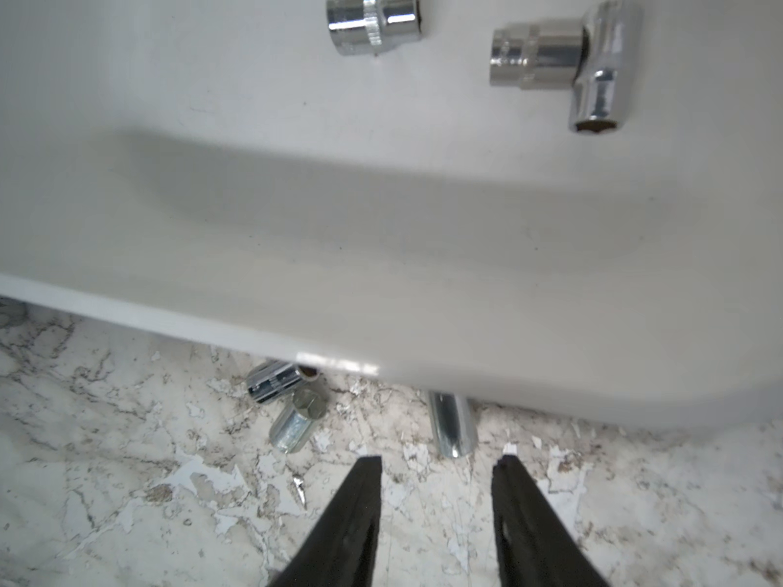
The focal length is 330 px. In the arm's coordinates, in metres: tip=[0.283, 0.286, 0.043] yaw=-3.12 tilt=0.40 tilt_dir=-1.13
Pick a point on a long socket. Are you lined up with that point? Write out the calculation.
Long socket: pixel (451, 423)
Going straight down, the gripper lands at: (445, 418)
Error right in the picture ≈ 0.003 m
Error up in the picture ≈ -0.002 m
Picture right, in the arm's axes = (cos(yaw), sin(yaw)) = (cos(-3.12), sin(-3.12)) = (-1.000, -0.022)
Picture up, in the arm's axes = (-sin(yaw), cos(yaw)) = (0.022, -1.000)
Move = error right * picture right + error up * picture up = 0.003 * (-1.000, -0.022) + (-0.002) * (0.022, -1.000) = (-0.003, 0.002) m
Goal = tip + move = (0.283, 0.286) + (-0.003, 0.002) = (0.280, 0.288) m
Distance to move = sqrt((-0.003)^2 + 0.002^2) = 0.004 m
Lined up (within 0.02 m)? 0.004 < 0.02, so yes
